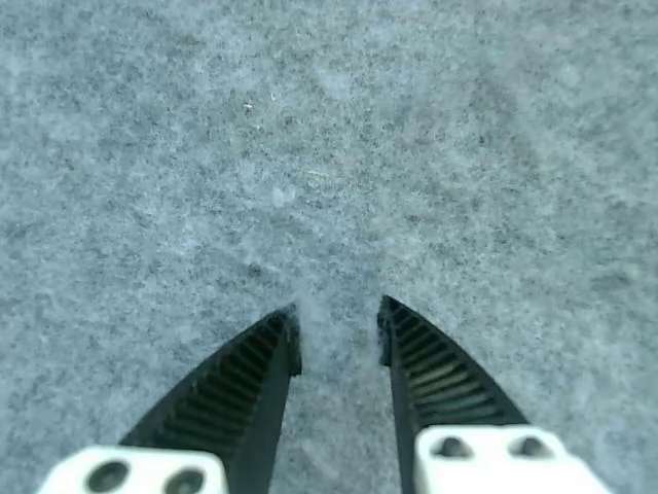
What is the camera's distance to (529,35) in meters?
0.132

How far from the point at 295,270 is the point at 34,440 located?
89mm

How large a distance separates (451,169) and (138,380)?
0.350 feet

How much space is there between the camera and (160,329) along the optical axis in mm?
132

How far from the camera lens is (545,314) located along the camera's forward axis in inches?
5.05

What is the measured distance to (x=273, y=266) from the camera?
13.2cm

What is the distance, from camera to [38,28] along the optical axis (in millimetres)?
138

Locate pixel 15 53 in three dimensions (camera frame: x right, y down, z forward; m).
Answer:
(-0.093, -0.058, 0.138)

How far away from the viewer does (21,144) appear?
0.137 m

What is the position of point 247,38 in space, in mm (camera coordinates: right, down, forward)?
(-23, -60, 136)

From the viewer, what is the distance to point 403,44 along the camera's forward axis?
0.134 meters

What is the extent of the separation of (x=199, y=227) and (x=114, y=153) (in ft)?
0.109

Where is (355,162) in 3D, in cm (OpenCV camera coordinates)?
(0.8, -2.4, 13.2)

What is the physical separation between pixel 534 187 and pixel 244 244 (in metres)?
0.083

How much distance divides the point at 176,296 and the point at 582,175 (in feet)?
0.390

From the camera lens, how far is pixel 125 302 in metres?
0.133

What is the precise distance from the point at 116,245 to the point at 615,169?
0.466 ft

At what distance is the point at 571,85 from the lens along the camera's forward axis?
5.15 inches
